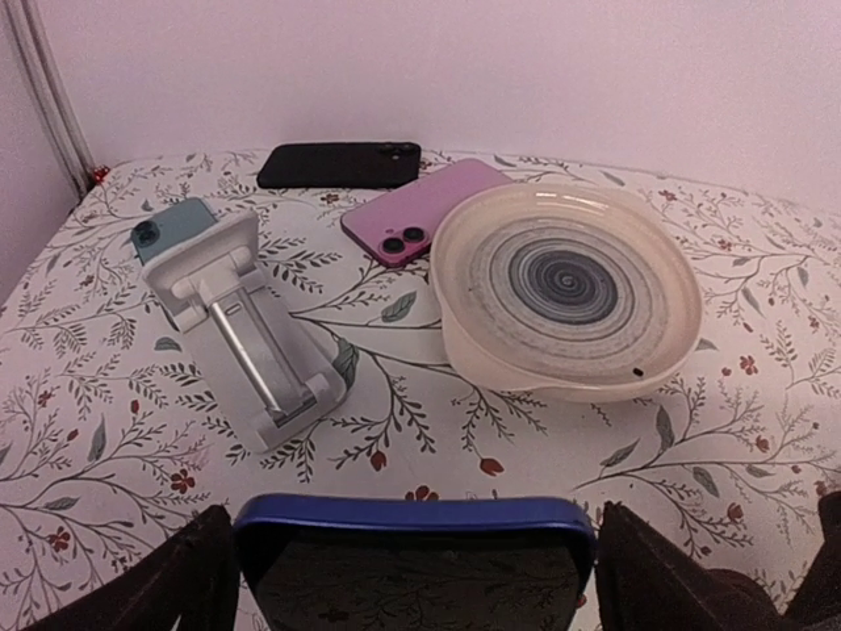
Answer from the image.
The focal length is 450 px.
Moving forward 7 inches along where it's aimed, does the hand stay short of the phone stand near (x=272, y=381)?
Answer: no
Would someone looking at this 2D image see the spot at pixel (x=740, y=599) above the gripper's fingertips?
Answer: No.
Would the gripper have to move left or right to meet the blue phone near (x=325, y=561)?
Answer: Looks like left.
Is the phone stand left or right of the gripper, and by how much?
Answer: Best guess: 2.8 inches to the left.
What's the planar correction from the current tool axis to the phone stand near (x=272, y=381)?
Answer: Move the gripper 2.8 inches to the left and 1.3 inches down.
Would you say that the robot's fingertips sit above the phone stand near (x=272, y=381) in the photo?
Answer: No.
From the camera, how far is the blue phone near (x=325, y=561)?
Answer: 3.0 inches or so.
